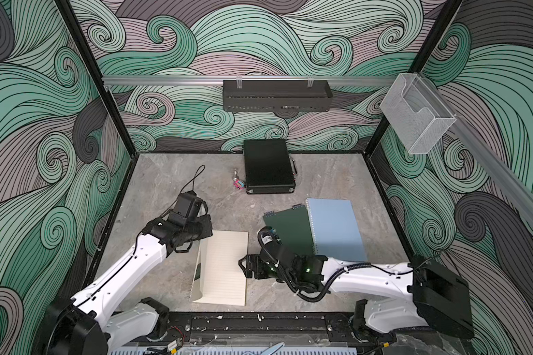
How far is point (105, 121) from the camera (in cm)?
104.4
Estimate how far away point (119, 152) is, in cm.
117.3
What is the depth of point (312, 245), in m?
0.91
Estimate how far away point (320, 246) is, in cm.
91.0
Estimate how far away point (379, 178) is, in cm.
119.8
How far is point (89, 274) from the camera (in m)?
0.90
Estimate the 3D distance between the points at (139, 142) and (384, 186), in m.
1.20
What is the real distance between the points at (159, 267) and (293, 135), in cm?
82.1
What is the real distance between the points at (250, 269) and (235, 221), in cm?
30.0
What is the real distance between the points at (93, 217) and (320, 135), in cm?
105.9
